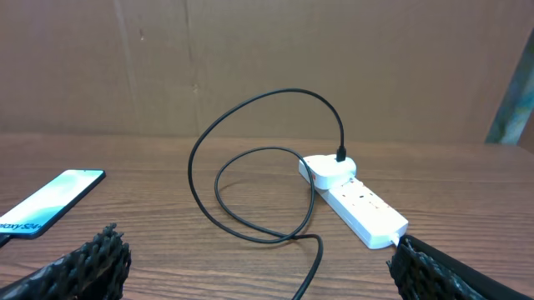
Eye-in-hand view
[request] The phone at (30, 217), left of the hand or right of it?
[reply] For the phone at (30, 217), it's left.
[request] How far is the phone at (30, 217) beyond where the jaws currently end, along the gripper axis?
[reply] Roughly 22.0 cm.
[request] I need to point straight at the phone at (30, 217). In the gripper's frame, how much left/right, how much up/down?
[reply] Shift 32.1 cm to the left and 16.7 cm down.
